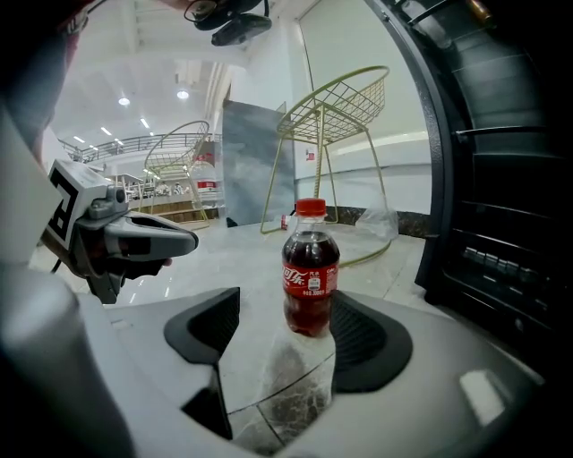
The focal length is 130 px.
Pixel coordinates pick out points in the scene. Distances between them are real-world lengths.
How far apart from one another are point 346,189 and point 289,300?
0.702 metres

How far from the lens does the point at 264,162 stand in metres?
0.843

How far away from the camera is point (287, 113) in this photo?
0.359 metres

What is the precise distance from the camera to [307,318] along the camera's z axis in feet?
0.410

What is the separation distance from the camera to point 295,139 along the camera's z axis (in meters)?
0.552

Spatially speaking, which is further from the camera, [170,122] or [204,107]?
[204,107]

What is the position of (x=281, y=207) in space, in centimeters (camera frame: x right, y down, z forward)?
(0.4, -11.5, 96.8)

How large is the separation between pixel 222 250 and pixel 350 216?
636 mm

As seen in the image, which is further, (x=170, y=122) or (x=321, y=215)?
(x=170, y=122)

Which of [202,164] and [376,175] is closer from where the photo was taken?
[376,175]

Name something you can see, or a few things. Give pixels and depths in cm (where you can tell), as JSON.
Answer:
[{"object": "dark open fridge", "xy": [500, 223]}, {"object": "bottle", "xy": [311, 268], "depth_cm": 11.1}]

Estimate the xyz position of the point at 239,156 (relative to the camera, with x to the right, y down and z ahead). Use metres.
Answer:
(-0.253, -0.408, 0.756)

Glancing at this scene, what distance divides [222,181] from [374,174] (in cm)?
82.1

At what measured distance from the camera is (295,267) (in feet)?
0.383

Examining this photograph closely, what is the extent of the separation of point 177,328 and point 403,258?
448 mm

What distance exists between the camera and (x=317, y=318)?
0.124 metres

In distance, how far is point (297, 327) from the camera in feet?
0.436

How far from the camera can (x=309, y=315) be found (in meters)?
0.123
